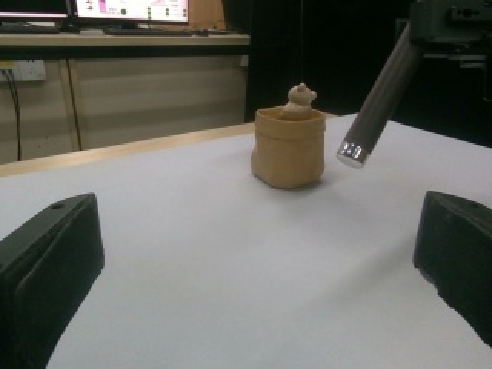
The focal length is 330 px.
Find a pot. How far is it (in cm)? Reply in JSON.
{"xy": [288, 151], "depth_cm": 34.8}
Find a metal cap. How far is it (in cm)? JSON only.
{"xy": [354, 154], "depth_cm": 20.4}
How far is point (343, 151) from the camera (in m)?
0.207
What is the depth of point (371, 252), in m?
0.275
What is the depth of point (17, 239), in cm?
6.5
